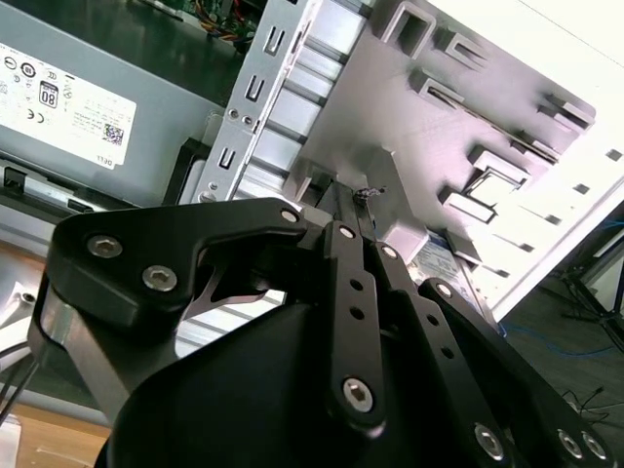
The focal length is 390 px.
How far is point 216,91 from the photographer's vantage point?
0.21m

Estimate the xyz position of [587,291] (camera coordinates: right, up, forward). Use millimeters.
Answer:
(878, -188, 1212)

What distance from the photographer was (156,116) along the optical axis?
0.20 metres

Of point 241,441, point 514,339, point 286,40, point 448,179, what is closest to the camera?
point 241,441

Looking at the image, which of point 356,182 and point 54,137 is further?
point 356,182

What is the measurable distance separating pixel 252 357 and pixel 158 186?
0.563 ft

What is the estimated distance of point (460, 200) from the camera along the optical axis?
37.2 centimetres

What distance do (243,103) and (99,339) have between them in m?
0.13

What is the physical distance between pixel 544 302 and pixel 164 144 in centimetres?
165.8

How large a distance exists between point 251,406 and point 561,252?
457 mm

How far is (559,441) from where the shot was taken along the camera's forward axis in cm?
7.7

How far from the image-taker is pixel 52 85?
7.48 inches

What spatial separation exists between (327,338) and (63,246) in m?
0.05

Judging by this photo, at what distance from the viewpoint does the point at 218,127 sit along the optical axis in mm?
198

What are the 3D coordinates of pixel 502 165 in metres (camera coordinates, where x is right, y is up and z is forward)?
(0.176, 0.061, 0.352)

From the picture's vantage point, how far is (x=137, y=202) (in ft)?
0.73

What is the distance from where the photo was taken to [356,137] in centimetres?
35.4

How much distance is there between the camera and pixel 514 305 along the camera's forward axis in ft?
1.51

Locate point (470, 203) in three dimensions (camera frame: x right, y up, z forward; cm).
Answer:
(15.5, 2.8, 37.4)

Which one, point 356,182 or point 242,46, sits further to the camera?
point 356,182

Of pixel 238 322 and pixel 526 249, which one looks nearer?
pixel 526 249

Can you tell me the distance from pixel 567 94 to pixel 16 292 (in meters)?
0.58

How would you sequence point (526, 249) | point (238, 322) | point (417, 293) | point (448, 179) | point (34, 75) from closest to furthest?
point (417, 293), point (34, 75), point (448, 179), point (526, 249), point (238, 322)
